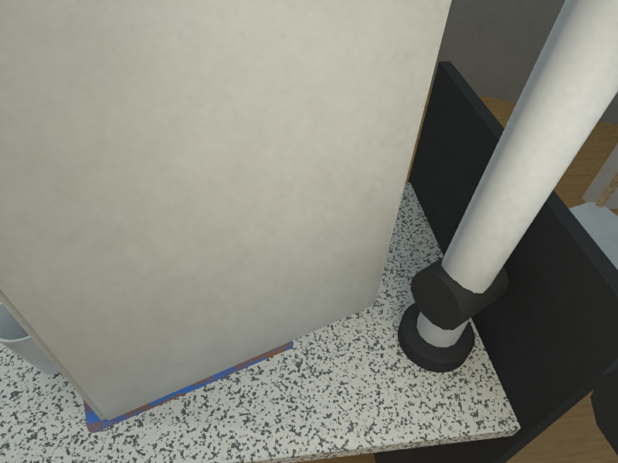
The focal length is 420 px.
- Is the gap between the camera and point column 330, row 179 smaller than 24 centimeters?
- no
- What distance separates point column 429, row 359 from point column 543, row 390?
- 13.6 centimeters
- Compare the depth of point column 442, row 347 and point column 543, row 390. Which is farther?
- point column 442, row 347
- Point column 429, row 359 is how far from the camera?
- 57.3 centimeters
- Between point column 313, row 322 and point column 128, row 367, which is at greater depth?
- point column 313, row 322
